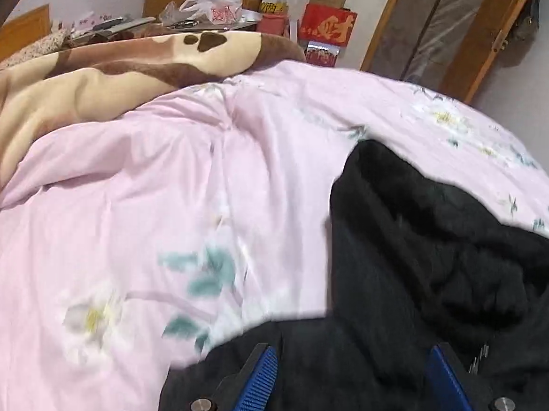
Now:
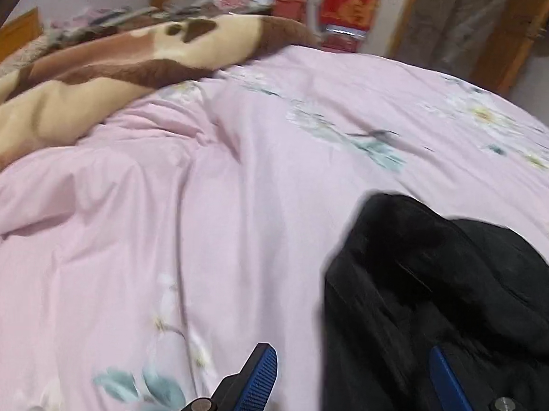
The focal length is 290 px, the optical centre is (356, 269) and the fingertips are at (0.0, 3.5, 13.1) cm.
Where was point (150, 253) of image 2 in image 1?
[199, 192]
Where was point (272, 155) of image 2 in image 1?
[287, 133]
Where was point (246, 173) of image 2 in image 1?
[269, 144]
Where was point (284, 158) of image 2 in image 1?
[296, 137]
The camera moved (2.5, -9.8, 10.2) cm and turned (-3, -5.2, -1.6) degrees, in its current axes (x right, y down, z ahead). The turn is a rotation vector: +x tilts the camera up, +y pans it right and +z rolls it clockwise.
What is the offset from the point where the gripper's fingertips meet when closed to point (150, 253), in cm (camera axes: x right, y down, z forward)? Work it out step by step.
Match in image 1: (199, 192)
Lens distortion: too large to triangulate
Depth by eye: about 19.8 cm
Right of the camera: about -17.3 cm
Down from the camera: about -1.4 cm
From the fingertips = (right, down, depth) - fingertips = (-17.3, -1.4, 19.8) - (0.0, 3.5, 13.1) = (-17.3, -4.9, 6.7) cm
Between the fingers? no
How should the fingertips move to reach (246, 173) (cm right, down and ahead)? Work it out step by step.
Match in image 1: (269, 144)
Lens distortion: significant, but it mostly cancels in the depth
Corrected for the turn = (269, 144) rotated by (3, 5.2, 1.6) degrees = (299, 127)
Shift in x = 299 - 246 = 53 px
Pixels from centre = 299 - 356 = -57 px
Depth = (focal length * move right - pixels from centre * move ahead) / shift = (290 * 2.5 - (-57) * 10.2) / 53 = (725 - (-581.4)) / 53 = 1306.4 / 53 = 24.6 cm
Right of the camera: about -10.2 cm
Down from the camera: about -9.0 cm
From the fingertips = (right, down, depth) - fingertips = (-10.2, -9.0, 24.6) - (0.0, 3.5, 13.1) = (-10.2, -12.5, 11.5) cm
Between the fingers? no
